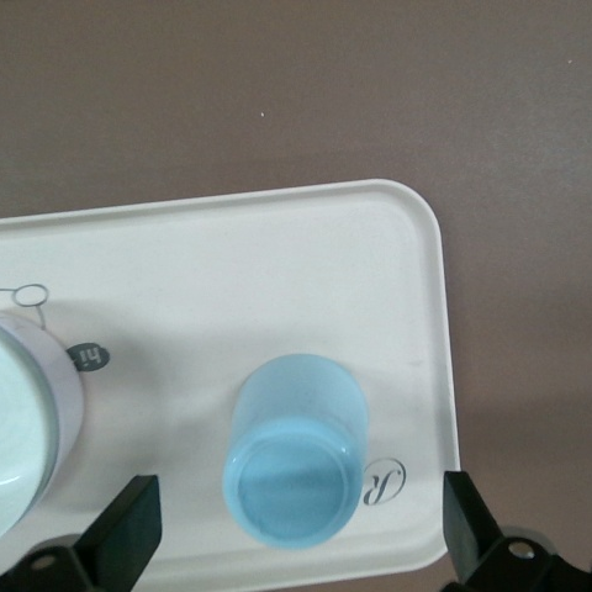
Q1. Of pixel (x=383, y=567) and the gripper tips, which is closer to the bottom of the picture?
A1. pixel (x=383, y=567)

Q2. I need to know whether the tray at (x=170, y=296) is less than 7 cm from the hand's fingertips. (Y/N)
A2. N

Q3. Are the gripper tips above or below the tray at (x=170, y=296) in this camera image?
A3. below

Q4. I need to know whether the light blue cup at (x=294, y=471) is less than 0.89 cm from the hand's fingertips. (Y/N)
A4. N

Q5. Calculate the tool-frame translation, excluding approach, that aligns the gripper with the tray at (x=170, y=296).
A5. 7.9 cm to the left, 5.6 cm up

